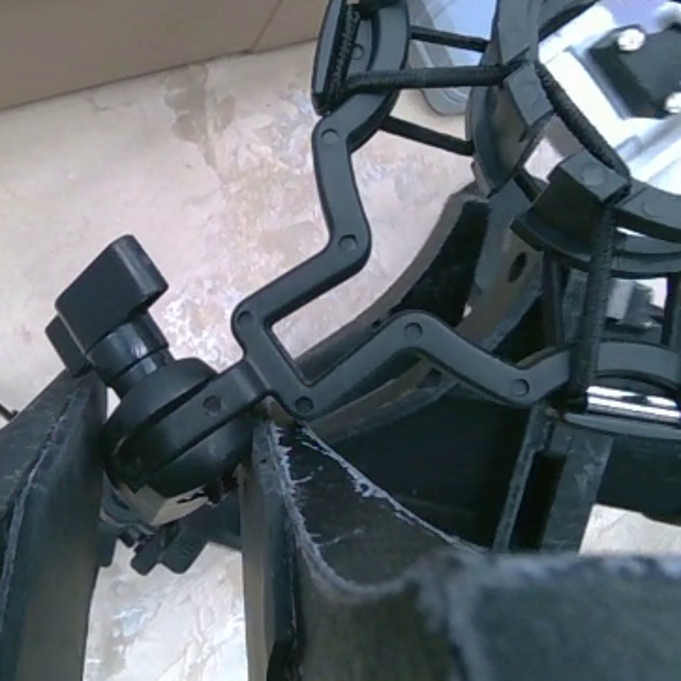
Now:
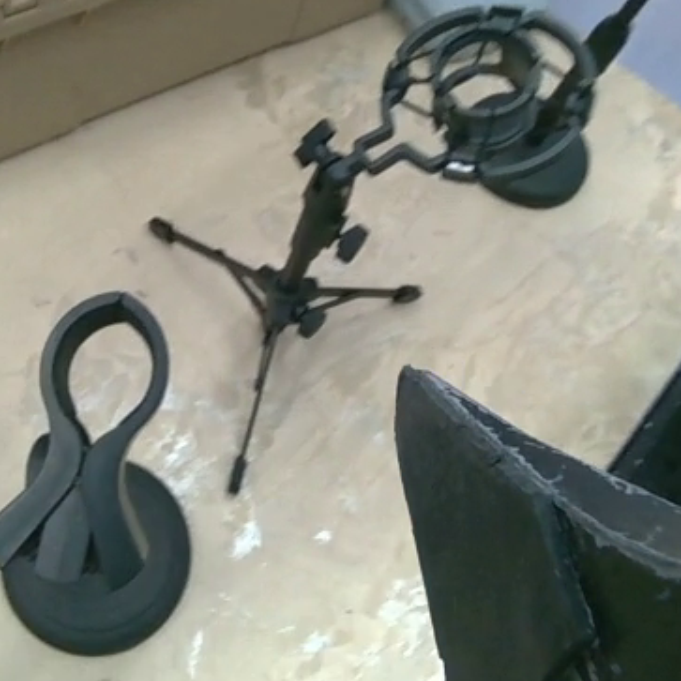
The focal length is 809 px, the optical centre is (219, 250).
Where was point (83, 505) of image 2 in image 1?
out of view
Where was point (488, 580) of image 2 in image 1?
on the gripper
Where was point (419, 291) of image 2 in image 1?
hidden
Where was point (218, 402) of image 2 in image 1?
hidden
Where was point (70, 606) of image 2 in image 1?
out of view
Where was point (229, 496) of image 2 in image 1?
out of view
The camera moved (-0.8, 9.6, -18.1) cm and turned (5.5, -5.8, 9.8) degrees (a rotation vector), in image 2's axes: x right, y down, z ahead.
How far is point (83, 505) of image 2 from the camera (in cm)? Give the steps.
Same point in image 1: out of view, so can't triangulate
Estimated depth ≈ 26.4 cm
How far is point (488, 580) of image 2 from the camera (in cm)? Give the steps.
Same point in image 1: it moves with the camera, so can't triangulate
Estimated depth ≈ 9.7 cm
